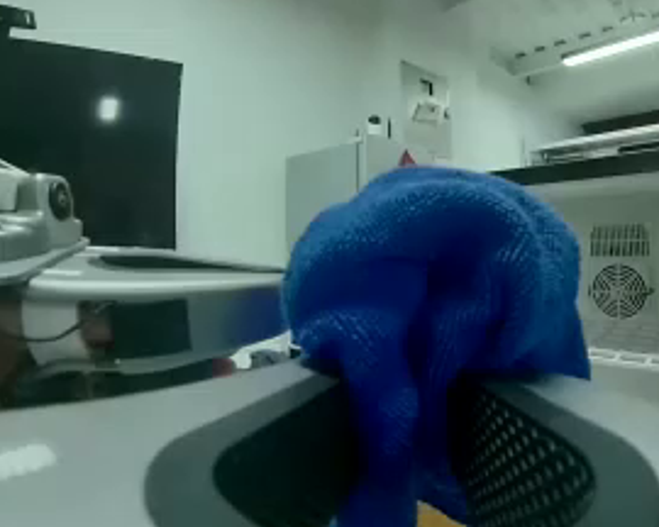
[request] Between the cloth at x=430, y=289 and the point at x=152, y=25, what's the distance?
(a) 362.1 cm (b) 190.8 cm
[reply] (b) 190.8 cm
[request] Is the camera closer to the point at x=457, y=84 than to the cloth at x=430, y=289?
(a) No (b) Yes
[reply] (a) No
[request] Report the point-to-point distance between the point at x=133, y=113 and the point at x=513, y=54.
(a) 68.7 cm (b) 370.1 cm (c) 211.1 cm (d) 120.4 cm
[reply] (b) 370.1 cm
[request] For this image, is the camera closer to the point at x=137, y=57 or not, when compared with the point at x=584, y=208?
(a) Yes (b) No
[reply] (b) No
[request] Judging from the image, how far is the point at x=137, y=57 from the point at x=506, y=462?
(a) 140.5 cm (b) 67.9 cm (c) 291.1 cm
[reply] (a) 140.5 cm
